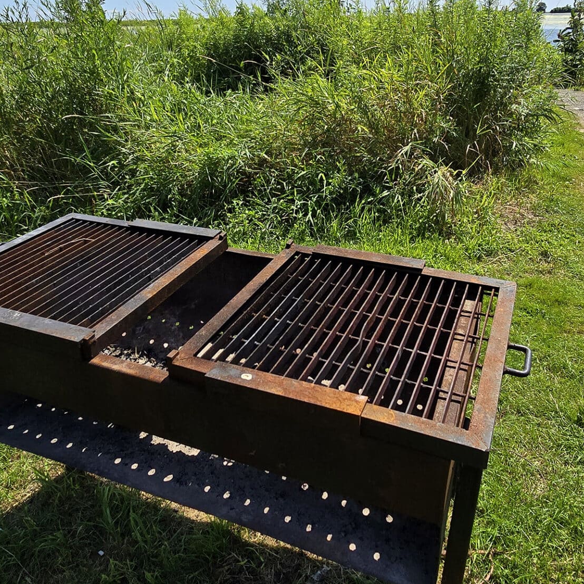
Question: How far does the camera sit from the metal grill frame near 243,410? Roughly is fine.
Answer: 1.3 m

Question: What's the z-distance of the second grill grate near 360,332 from the camera? Roughly is fine.
Answer: 1.4 m

Question: Find the distance between pixel 400,485 and the camera. Roughly is fine.
Answer: 1.2 m

Question: Which is nearest the camera out of pixel 563,531 and pixel 378,479?
Answer: pixel 378,479

Question: What is the Euclidean distance between the second grill grate near 360,332 and the metal grill frame near 243,410? Roughly is fine.
Answer: 0.3 m

Question: For this image, is pixel 200,561 less than 0.8 m away from the camera? Write 1 for yes and 0 for no.
Answer: 0

